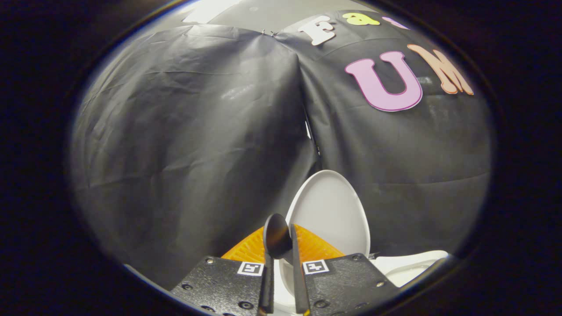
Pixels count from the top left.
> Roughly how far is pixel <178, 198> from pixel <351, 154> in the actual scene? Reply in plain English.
It's about 59.4 cm.
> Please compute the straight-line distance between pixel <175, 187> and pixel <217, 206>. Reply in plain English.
That's roughly 13.1 cm.
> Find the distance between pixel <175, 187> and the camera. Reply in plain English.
I'd estimate 28.0 cm.
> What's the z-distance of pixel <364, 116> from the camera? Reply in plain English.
Approximately 44.8 cm.
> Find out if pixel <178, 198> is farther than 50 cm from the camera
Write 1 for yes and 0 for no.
0
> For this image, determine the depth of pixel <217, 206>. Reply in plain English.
Approximately 31.4 cm.
